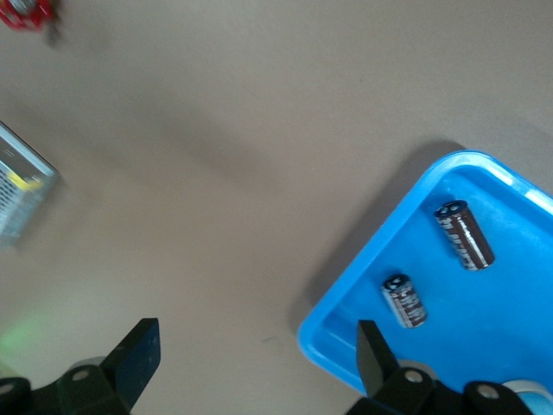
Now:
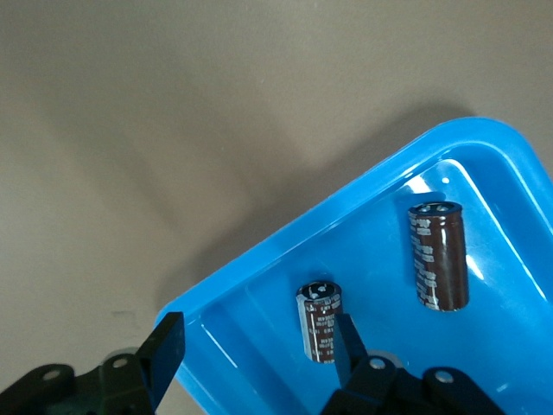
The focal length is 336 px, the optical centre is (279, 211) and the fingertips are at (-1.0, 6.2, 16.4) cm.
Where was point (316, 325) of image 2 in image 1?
[402, 305]
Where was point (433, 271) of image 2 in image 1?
[463, 247]
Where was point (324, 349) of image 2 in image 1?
[412, 318]
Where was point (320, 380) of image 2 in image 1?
[417, 338]
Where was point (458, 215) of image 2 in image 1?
[466, 209]
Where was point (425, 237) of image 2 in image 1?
[450, 229]
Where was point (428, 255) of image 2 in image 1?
[456, 239]
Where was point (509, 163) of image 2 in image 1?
[486, 171]
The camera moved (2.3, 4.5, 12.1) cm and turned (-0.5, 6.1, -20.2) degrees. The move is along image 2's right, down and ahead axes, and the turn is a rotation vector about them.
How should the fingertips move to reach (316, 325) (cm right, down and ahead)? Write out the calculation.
In image 1: (402, 305)
Lens distortion: small
Without the rotation = (402, 305) rotated by (0.5, -6.1, 20.2) degrees = (325, 329)
Shift in x = 325 − 316 = 9 px, too small to triangulate
Estimated depth ≈ 21.1 cm
Right of the camera = (x − centre x) × depth ÷ focal length = (316 − 279) × 21.1 ÷ 336 = 2.3 cm
Down from the camera = (y − centre y) × depth ÷ focal length = (325 − 211) × 21.1 ÷ 336 = 7.2 cm
Offset = (right, down, depth) − fingertips = (2.3, 7.2, 21.1) − (-1.0, 6.2, 16.4) = (3.3, 1.0, 4.7) cm
Between the fingers? no
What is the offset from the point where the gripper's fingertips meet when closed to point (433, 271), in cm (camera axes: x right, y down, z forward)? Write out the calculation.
In image 1: (463, 247)
Lens distortion: small
Without the rotation = (463, 247) rotated by (0.5, -6.1, 20.2) degrees = (398, 295)
Shift in x = 398 − 433 = -35 px
Pixels from centre = 398 − 279 = 119 px
Depth = (focal length × move right − pixels from centre × move ahead) ÷ shift = (336 × 2.3 − 119 × 12.1) ÷ (-35) = (772.8 − 1439.9) ÷ (-35) = -667.1 ÷ (-35) = 19.1 cm
Right of the camera = (x − centre x) × depth ÷ focal length = (433 − 279) × 19.1 ÷ 336 = 8.8 cm
Down from the camera = (y − centre y) × depth ÷ focal length = (271 − 211) × 19.1 ÷ 336 = 3.4 cm
Offset = (right, down, depth) − fingertips = (8.8, 3.4, 19.1) − (-1.0, 6.2, 16.4) = (9.8, -2.8, 2.7) cm
Between the fingers? no
